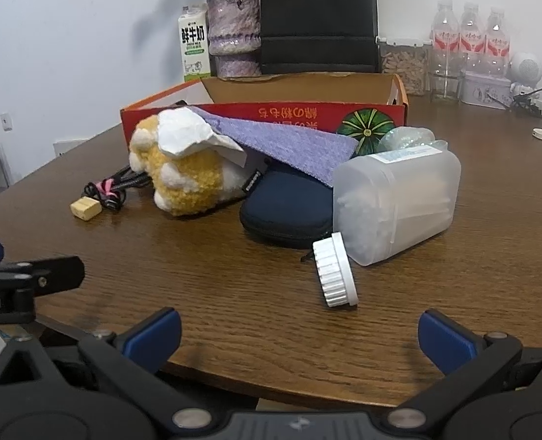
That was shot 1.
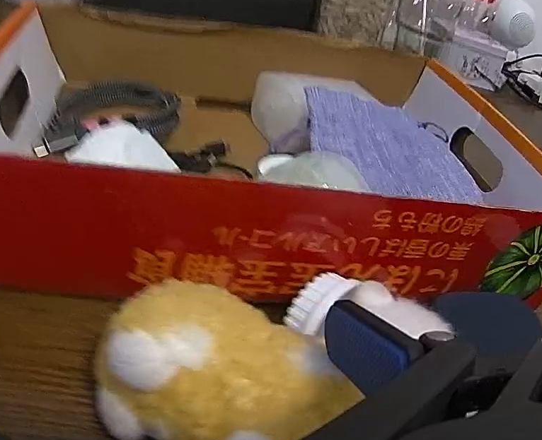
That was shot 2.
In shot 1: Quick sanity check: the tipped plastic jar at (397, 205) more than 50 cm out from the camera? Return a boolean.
False
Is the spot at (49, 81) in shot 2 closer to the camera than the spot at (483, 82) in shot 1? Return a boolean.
True
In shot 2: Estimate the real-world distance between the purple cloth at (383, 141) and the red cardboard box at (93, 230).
21.2 cm.
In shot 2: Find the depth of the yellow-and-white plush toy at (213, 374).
14.5 cm.
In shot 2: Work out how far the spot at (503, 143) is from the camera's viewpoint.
33.5 cm.
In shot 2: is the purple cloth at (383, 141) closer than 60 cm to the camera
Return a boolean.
True
